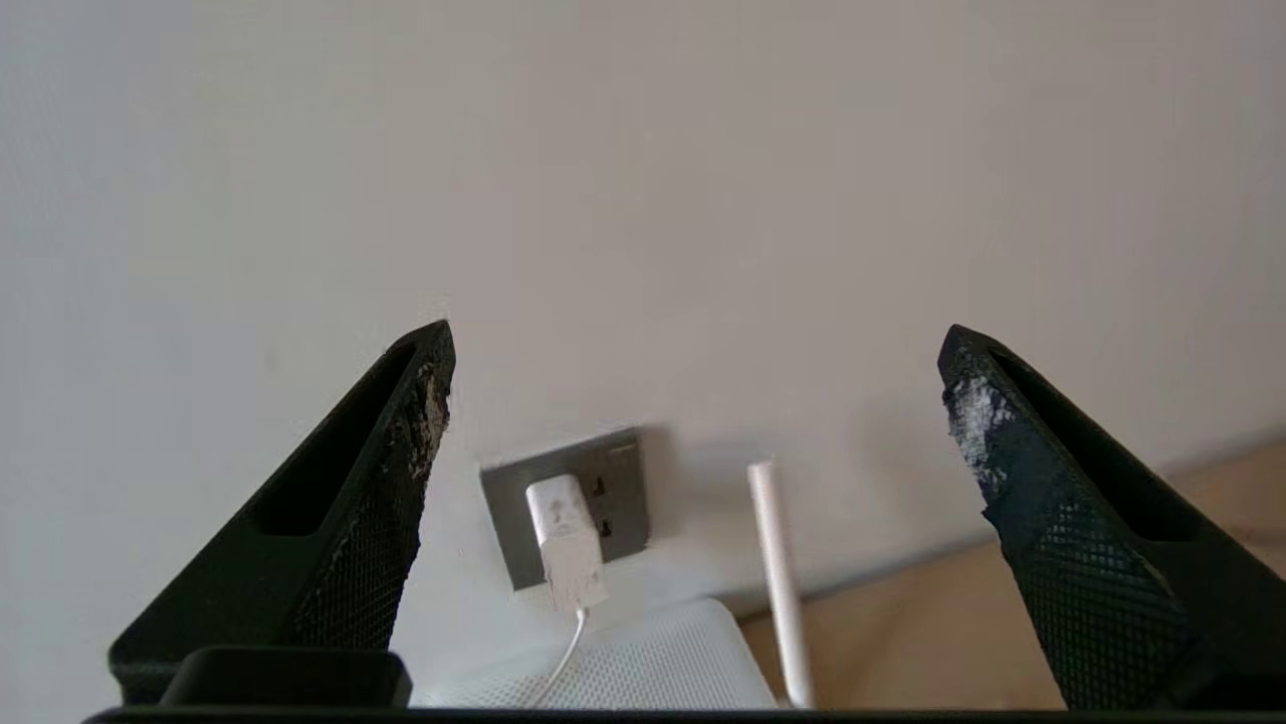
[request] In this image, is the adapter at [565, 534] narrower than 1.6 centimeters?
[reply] no
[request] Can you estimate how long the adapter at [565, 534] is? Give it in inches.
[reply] 2.8 inches
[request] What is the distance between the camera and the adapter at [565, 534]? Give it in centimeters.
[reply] 33.1 centimeters
